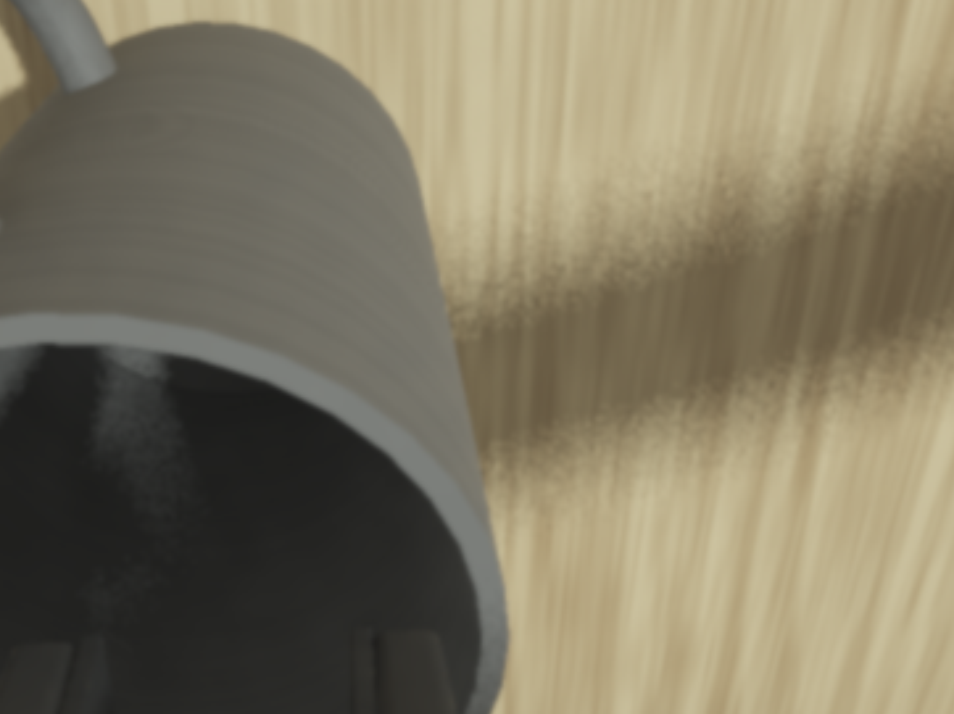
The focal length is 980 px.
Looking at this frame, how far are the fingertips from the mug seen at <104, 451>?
10.5 centimetres
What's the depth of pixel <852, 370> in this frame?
22.9 centimetres
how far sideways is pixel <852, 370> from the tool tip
13.3 centimetres to the right
